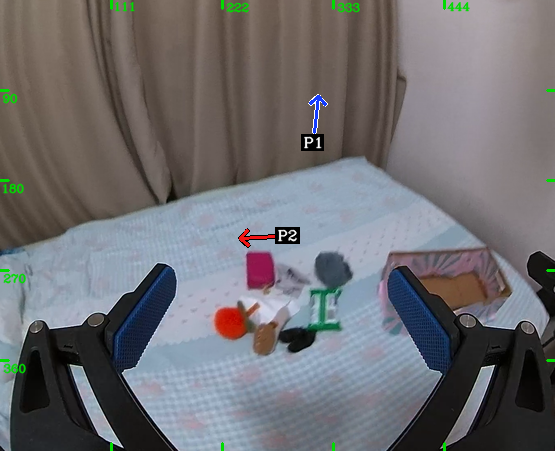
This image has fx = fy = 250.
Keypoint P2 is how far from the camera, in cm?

approx. 82.1 cm

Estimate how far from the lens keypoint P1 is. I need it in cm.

approx. 95.0 cm

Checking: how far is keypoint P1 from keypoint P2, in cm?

approx. 66.6 cm

